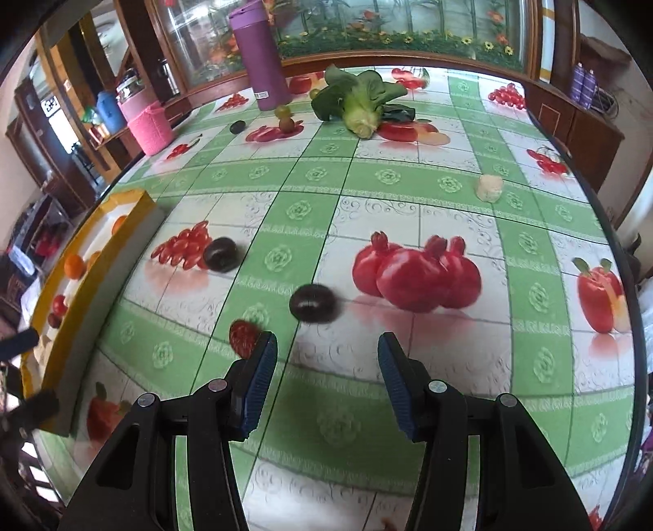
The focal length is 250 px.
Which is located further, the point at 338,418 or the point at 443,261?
the point at 443,261

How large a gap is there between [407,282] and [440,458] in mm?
117

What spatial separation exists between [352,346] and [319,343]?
1.9 centimetres

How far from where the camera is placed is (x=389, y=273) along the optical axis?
0.519 ft

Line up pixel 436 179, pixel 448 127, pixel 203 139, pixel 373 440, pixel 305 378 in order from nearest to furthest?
1. pixel 373 440
2. pixel 305 378
3. pixel 436 179
4. pixel 448 127
5. pixel 203 139

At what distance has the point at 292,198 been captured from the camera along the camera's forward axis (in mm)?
213

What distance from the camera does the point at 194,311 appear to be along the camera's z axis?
0.546 ft

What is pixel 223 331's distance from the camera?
0.507 feet

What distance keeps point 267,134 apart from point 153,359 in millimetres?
305

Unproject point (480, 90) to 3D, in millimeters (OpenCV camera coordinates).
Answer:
(275, -320, 289)

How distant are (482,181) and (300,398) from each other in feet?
0.690

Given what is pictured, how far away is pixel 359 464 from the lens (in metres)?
0.100

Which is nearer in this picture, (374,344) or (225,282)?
(374,344)

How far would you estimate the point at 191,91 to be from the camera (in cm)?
98.7

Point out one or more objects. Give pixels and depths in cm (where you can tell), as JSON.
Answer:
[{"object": "red date", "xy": [243, 338], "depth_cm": 13.7}, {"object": "dark plum", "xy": [313, 303], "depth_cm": 13.7}, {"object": "purple flask", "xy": [261, 53]}]

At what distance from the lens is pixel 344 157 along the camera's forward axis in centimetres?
23.8

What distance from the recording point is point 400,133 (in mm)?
256

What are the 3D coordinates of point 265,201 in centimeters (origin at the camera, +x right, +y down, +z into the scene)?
(-5.4, -6.4, 21.7)
